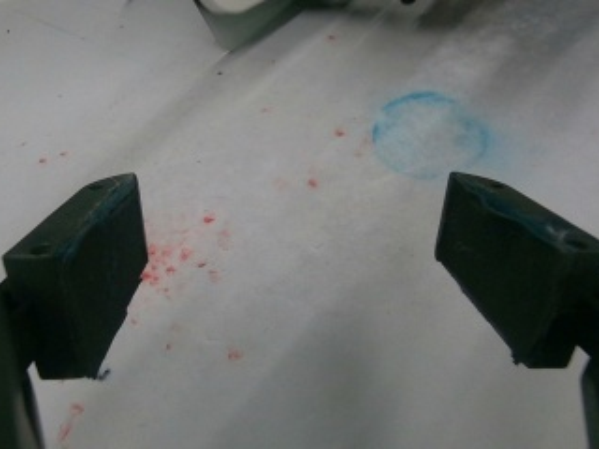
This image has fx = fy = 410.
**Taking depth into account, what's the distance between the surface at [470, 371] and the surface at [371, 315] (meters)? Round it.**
0.03 meters.

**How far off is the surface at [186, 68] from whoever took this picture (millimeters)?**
232 millimeters.

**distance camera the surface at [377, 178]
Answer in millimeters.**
169 millimeters.

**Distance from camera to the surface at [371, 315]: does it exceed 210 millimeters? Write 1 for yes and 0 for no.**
0

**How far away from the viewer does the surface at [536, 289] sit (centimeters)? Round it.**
8 centimeters.

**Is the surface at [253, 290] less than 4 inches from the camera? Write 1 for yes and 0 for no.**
0

